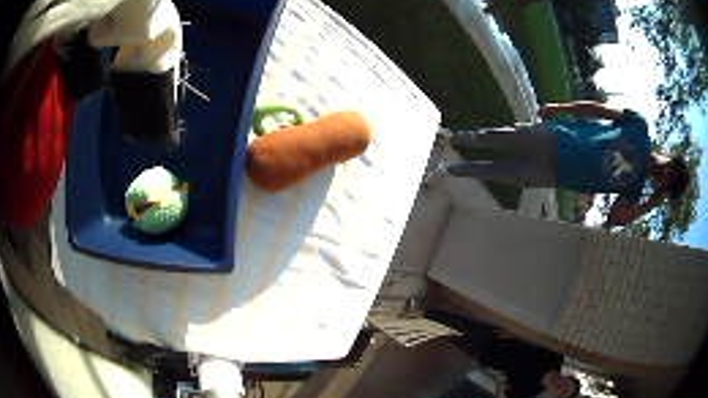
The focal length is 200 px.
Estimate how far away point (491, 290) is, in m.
1.242
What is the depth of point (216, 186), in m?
0.266
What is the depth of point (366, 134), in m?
0.318
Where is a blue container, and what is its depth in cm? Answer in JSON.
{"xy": [230, 6], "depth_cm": 23.3}
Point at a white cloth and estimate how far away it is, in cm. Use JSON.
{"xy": [314, 243], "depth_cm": 36.3}
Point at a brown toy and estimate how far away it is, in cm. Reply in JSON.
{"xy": [284, 156], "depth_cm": 25.0}
